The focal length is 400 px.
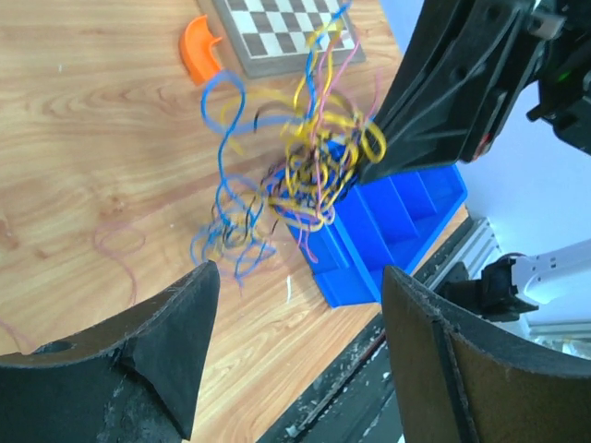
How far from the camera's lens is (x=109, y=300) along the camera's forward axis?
1.141 feet

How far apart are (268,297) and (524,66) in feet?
1.103

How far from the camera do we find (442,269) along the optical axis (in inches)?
29.73

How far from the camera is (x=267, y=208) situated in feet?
1.618

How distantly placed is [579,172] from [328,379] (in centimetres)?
67.2

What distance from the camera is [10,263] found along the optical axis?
1.009ft

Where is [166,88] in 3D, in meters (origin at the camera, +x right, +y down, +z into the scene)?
(-0.140, -0.145, 0.438)

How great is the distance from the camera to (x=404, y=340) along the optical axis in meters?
0.114

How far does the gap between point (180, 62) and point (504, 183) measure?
2.435 ft

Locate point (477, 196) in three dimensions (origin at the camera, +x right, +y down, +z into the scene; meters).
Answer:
(0.430, -0.060, 0.932)

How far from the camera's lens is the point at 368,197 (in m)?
0.623

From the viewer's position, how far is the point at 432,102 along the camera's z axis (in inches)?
8.83

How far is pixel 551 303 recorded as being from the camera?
90.6cm

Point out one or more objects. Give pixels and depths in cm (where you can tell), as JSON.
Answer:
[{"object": "thin pink strand", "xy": [122, 252]}, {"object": "checkerboard", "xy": [280, 28], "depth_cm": 55.2}, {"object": "bin", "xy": [386, 222]}, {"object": "table", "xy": [23, 138], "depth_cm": 33.4}, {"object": "cables", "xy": [315, 157]}]

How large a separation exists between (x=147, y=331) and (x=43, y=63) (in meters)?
0.375

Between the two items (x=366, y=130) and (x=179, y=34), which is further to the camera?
(x=179, y=34)

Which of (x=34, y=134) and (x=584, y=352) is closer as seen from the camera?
(x=34, y=134)

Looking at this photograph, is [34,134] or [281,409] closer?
[34,134]
